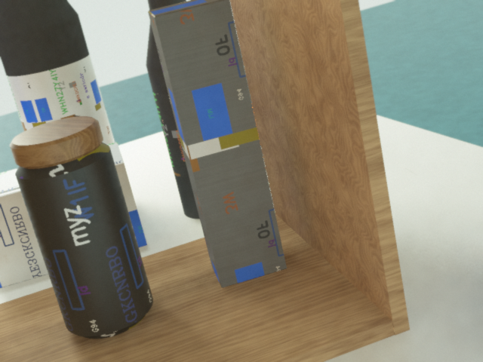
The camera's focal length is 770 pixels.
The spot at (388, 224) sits 42.4 centimetres from the camera.
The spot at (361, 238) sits 45.0 centimetres from the camera.
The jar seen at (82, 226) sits 46.1 centimetres from the camera.
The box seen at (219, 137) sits 49.1 centimetres from the camera.
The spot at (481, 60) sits 365.9 centimetres from the camera.
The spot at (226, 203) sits 50.5 centimetres from the camera.
